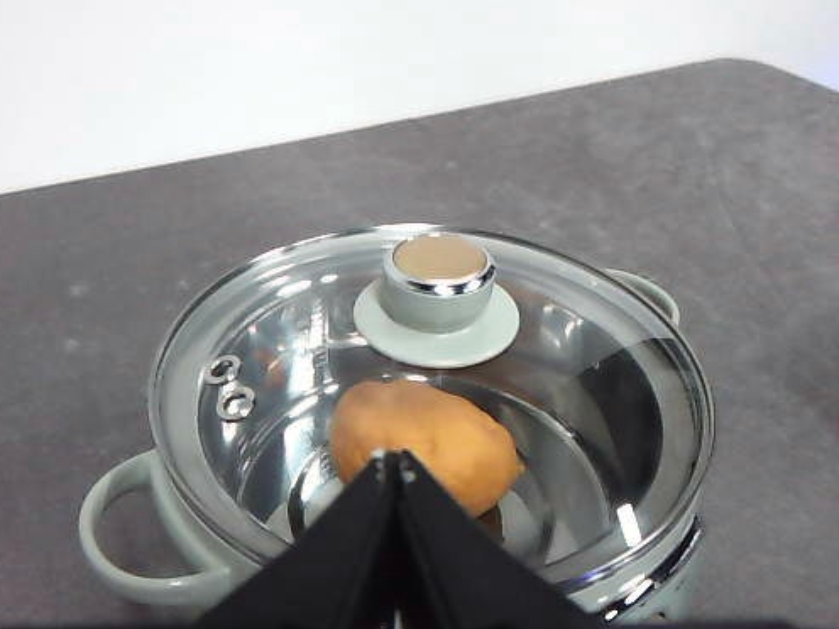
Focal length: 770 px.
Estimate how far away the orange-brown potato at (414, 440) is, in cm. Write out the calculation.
True size: about 8.8 cm
Endpoints: (334, 419), (522, 469)
Size in pixels = sqrt((522 - 334)^2 + (469 - 419)^2) = 195 px
Depth = focal length * true size / size in pixels = 770 * 8.8 / 195 = 34.7 cm
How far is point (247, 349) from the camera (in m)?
0.372
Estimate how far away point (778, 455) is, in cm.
49.1
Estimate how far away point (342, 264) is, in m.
0.412
